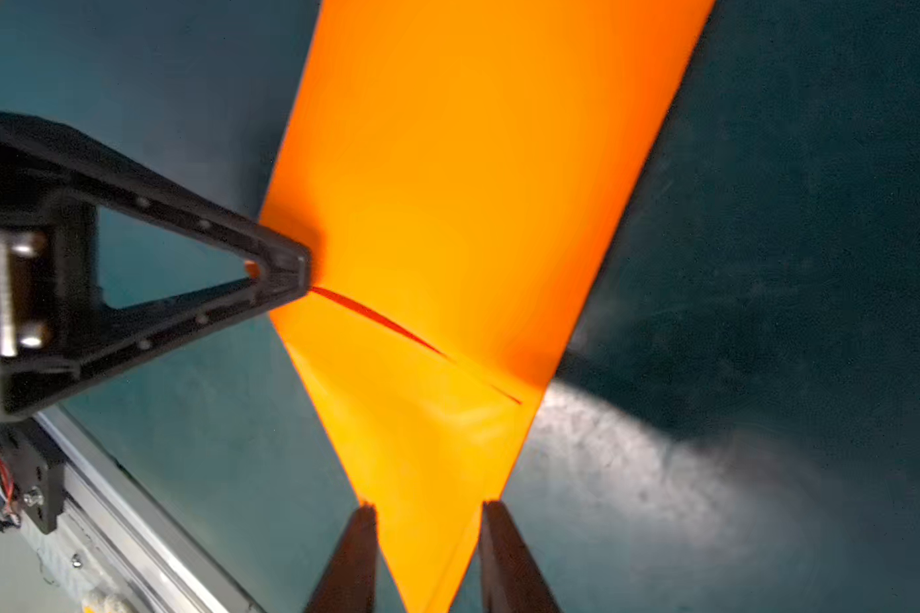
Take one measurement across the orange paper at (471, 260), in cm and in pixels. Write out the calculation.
True size ≈ 10.6 cm
Edge pixels: (274, 176), (581, 307)
Apparent size = √((581 − 274)² + (307 − 176)²) = 334 px
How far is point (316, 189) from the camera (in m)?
0.145
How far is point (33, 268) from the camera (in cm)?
10.4
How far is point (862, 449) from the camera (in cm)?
9.5
